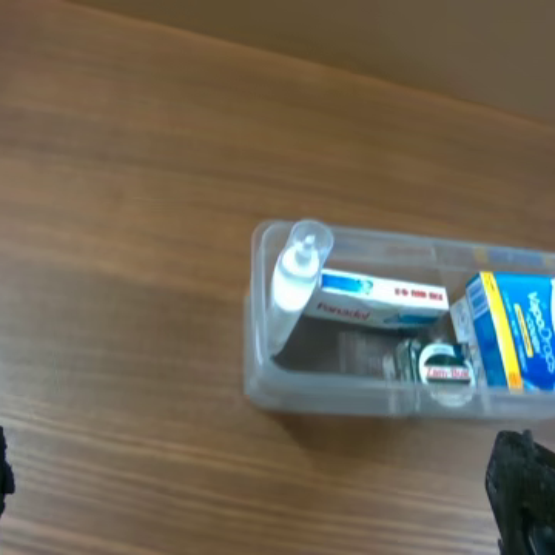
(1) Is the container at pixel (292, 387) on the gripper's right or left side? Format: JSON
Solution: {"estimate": "right"}
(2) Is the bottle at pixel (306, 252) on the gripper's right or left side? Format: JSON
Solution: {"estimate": "right"}
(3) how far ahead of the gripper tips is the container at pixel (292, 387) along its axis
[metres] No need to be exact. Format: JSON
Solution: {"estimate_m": 0.21}
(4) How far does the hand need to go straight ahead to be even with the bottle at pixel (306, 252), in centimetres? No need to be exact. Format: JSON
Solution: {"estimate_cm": 24}
